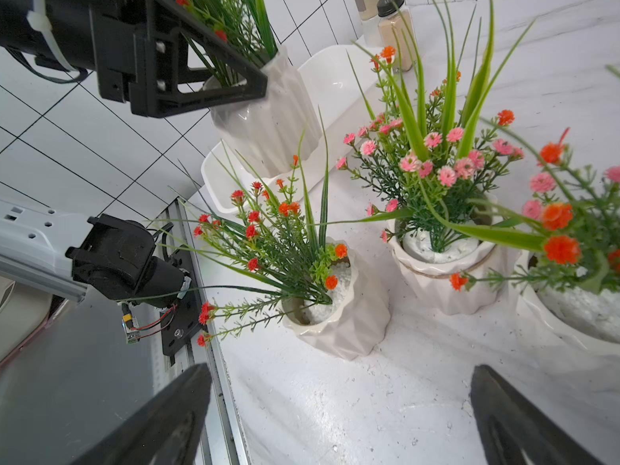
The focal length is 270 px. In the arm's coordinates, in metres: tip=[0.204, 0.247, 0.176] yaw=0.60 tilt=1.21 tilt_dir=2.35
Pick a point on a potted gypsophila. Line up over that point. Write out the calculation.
Potted gypsophila: pixel (261, 126)
Where the gripper would land: (426, 429)
Gap right in the picture ≈ -0.068 m
Gap up in the picture ≈ 0.184 m
Picture right, in the arm's axes = (cos(yaw), sin(yaw)) = (cos(0.60), sin(0.60)) = (0.825, 0.565)
Picture up, in the arm's axes = (-sin(yaw), cos(yaw)) = (-0.565, 0.825)
Move = gap right · picture right + gap up · picture up = -0.068 · (0.825, 0.565) + 0.184 · (-0.565, 0.825) = (-0.160, 0.113) m
Target = tip + move = (0.204, 0.247) + (-0.160, 0.113) = (0.044, 0.360) m
Length of the move = √((-0.160)² + 0.113²) = 0.196 m
Lined up before moving (within 0.02 m)? 0.196 ≥ 0.02, so no
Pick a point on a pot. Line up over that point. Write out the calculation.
Pot: pixel (351, 332)
Where the gripper would land: (426, 429)
Gap right in the picture ≈ -0.039 m
Gap up in the picture ≈ 0.058 m
Picture right, in the arm's axes = (cos(yaw), sin(yaw)) = (cos(0.60), sin(0.60)) = (0.825, 0.565)
Picture up, in the arm's axes = (-sin(yaw), cos(yaw)) = (-0.565, 0.825)
Move = gap right · picture right + gap up · picture up = -0.039 · (0.825, 0.565) + 0.058 · (-0.565, 0.825) = (-0.065, 0.026) m
Target = tip + move = (0.204, 0.247) + (-0.065, 0.026) = (0.139, 0.273) m
Length of the move = √((-0.065)² + 0.026²) = 0.070 m
Lined up before moving (within 0.02 m)? 0.070 ≥ 0.02, so no
